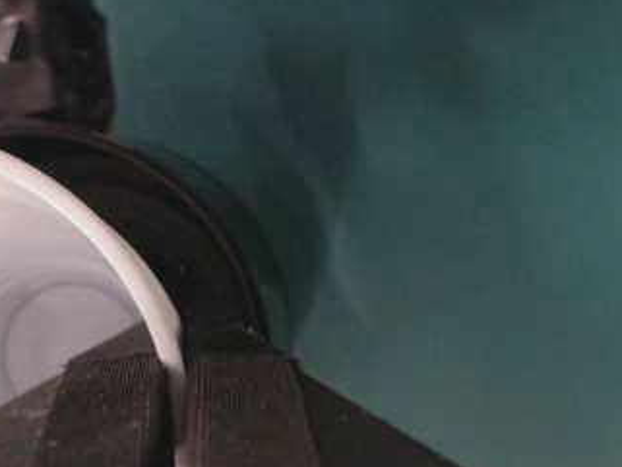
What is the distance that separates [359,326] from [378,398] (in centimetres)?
1.4

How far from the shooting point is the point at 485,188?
24.2 cm

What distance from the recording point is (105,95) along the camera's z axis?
0.209m

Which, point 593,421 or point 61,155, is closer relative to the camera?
point 61,155

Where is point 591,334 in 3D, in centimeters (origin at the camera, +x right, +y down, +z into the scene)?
(5.3, 1.9, 24.3)

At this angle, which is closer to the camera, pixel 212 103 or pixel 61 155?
pixel 61 155

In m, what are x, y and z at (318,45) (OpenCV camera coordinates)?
(0.001, -0.036, 0.243)

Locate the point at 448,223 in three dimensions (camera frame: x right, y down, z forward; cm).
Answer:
(2.6, -0.2, 24.3)

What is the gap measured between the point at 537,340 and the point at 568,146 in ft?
0.121

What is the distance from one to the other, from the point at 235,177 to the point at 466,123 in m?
0.045

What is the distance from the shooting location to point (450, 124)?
242 millimetres

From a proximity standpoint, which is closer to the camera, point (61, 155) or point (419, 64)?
point (61, 155)

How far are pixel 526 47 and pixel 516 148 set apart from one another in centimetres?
1.9

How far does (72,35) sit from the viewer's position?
188 mm

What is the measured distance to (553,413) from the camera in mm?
243

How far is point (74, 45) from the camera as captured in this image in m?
0.188

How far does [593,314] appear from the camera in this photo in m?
0.242

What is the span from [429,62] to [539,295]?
0.160ft

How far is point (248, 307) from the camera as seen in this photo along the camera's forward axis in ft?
0.621

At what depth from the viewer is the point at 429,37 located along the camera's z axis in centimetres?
24.2

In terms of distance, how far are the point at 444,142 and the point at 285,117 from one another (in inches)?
1.20
